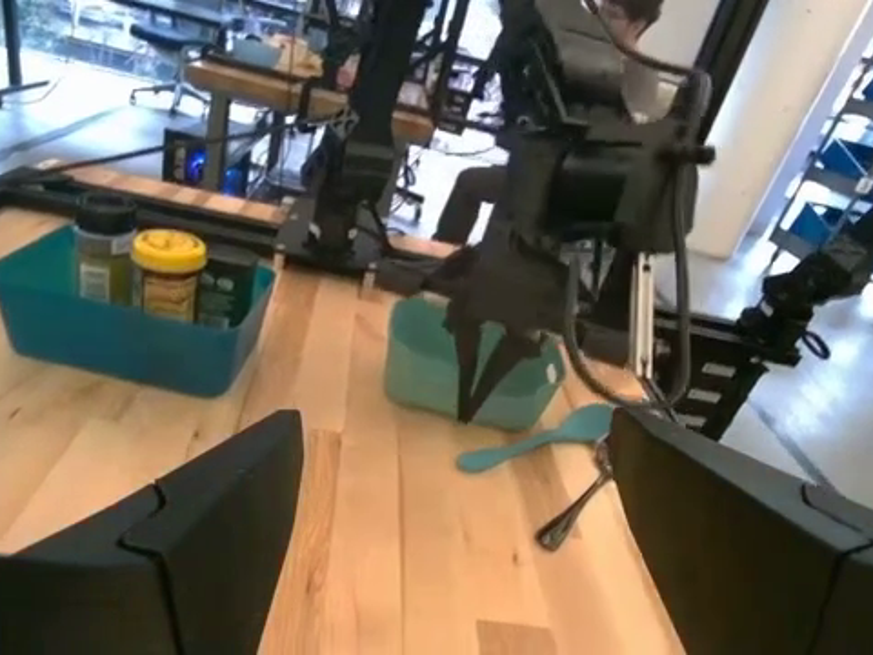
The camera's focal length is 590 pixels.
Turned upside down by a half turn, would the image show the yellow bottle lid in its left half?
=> no
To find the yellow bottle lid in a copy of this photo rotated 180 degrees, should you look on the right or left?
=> right
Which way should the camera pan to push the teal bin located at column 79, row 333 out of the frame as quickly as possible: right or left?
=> right
